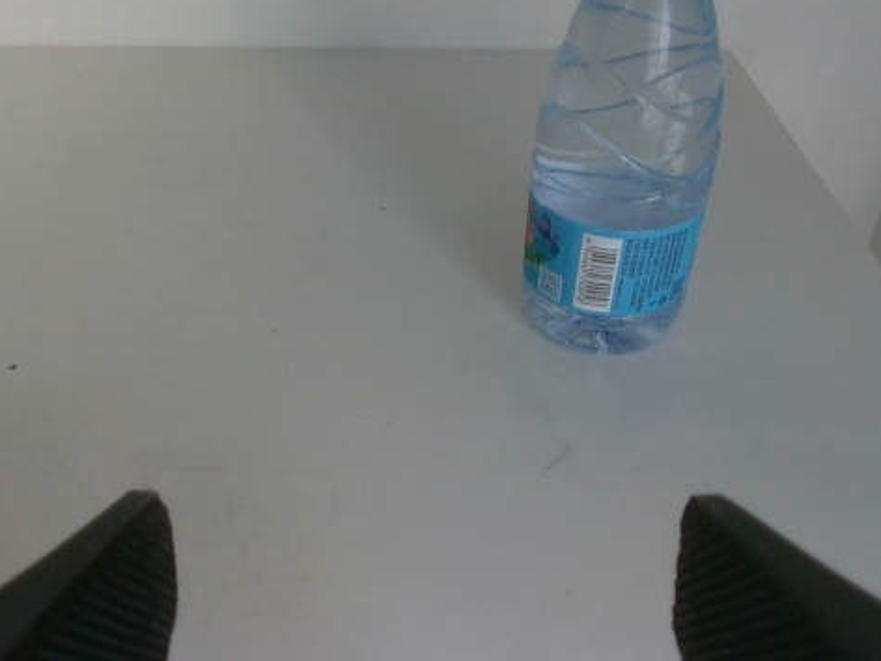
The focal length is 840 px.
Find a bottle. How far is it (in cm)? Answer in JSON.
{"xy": [624, 157], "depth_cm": 29.1}
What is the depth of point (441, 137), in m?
0.501
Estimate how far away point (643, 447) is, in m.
0.308
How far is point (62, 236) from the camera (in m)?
0.414
